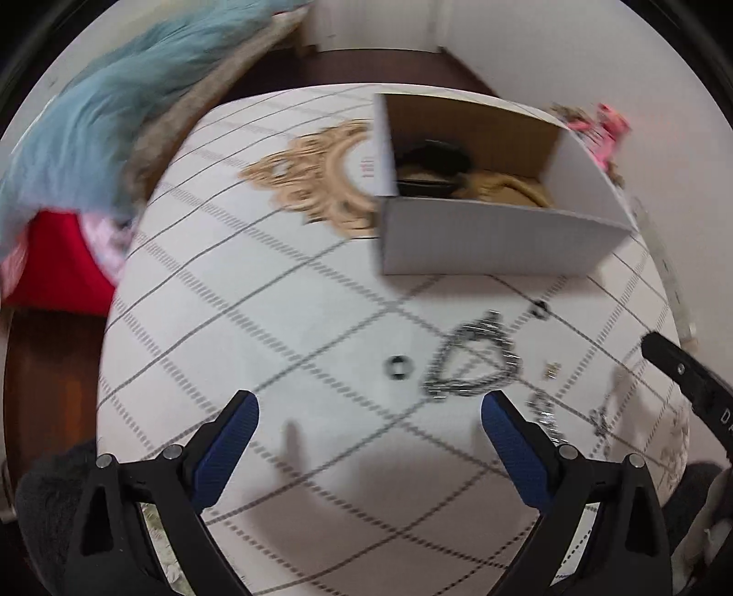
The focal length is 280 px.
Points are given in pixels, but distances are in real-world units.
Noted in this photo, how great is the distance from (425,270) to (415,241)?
36 millimetres

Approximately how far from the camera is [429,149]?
198 millimetres

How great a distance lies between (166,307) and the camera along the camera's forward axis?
16.9 cm

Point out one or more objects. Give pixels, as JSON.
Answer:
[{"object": "thick silver chain", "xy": [472, 360]}]

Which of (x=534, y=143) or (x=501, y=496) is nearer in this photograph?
(x=501, y=496)

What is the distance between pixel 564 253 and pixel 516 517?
174 mm

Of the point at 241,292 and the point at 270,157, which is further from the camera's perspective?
the point at 270,157

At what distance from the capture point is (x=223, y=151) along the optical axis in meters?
0.24

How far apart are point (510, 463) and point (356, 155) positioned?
0.836ft

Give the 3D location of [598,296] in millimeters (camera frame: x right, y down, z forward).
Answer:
(196, -13, 180)

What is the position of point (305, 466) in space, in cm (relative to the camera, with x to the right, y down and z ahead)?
(-3.5, 8.5, 13.6)

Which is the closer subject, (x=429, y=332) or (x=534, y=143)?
(x=429, y=332)

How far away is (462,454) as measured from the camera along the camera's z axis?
13.9cm

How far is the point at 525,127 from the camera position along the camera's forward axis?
0.572 feet

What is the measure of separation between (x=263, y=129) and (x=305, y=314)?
0.24 m

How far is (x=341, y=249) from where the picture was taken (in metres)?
0.19

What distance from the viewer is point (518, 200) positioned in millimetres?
211

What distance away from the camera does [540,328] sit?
0.551ft
